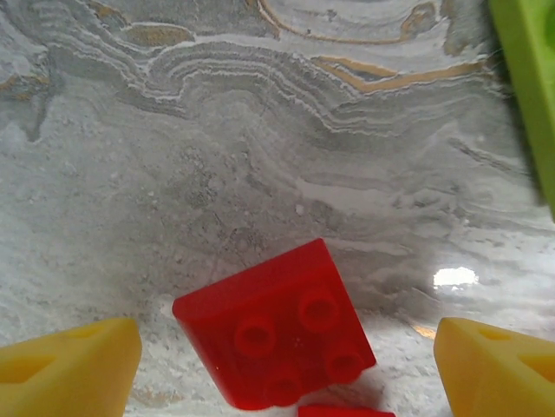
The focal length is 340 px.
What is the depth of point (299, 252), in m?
0.094
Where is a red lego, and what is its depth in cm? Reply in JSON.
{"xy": [276, 326], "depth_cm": 8.4}
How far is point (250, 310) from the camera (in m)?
0.083
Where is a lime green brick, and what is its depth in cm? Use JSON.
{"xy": [529, 87], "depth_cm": 8.1}
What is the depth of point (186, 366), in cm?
10.6
